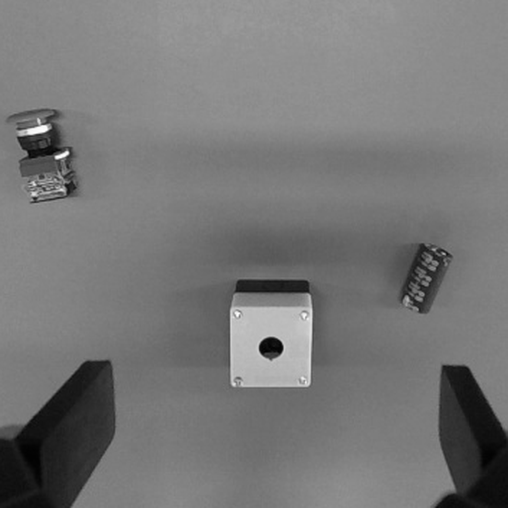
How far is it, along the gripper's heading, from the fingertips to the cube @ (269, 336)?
About 31.8 cm.
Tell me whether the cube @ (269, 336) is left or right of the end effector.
Left.
